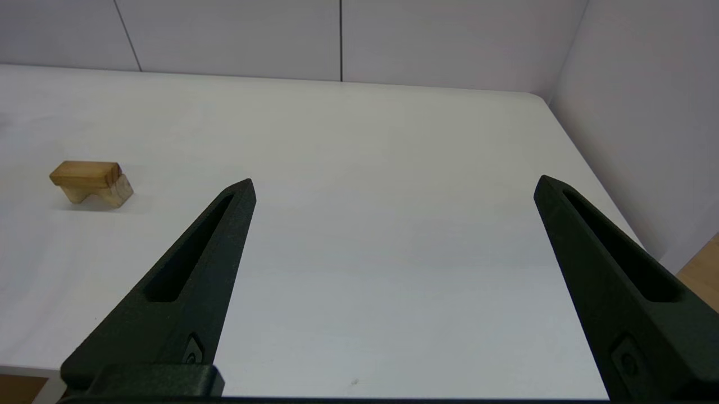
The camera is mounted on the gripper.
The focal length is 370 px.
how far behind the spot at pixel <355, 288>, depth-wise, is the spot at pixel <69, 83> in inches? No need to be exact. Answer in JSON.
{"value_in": 12}
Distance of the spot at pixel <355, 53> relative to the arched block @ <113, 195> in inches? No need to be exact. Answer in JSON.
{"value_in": 18}
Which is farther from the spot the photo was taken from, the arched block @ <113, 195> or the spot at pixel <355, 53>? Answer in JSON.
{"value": "spot at pixel <355, 53>"}
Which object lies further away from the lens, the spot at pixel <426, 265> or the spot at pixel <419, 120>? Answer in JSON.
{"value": "spot at pixel <419, 120>"}
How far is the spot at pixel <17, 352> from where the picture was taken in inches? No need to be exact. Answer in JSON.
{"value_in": 11}
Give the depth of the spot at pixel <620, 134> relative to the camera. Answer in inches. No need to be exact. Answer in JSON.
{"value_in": 18}
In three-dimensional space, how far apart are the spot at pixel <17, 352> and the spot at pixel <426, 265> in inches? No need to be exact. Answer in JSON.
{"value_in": 15}
